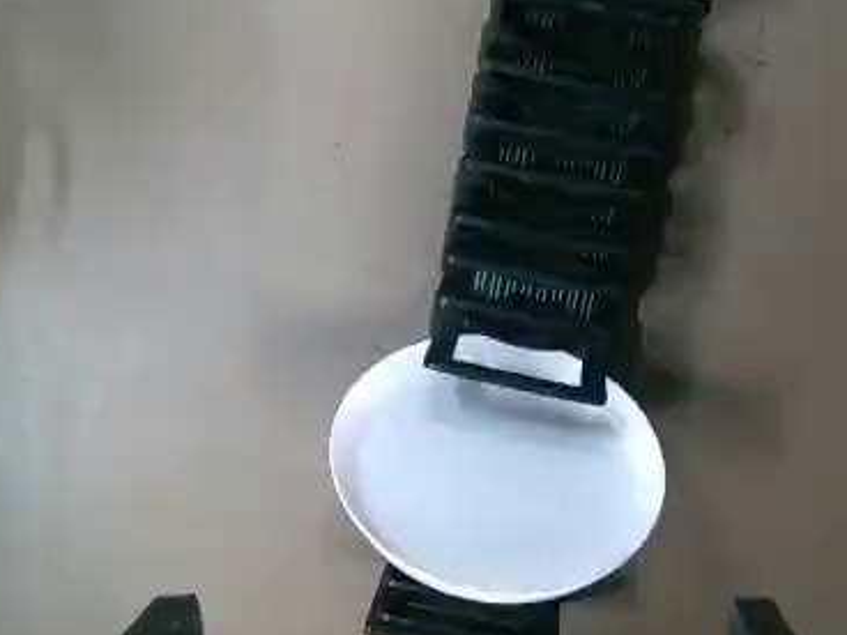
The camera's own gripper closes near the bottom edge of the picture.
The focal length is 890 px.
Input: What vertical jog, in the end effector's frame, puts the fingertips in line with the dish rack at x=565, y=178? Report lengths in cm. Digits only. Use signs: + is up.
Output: 7.9
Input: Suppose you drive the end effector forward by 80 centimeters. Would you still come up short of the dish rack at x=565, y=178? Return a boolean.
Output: False
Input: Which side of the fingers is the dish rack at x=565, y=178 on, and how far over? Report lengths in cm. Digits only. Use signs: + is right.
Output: 3.3
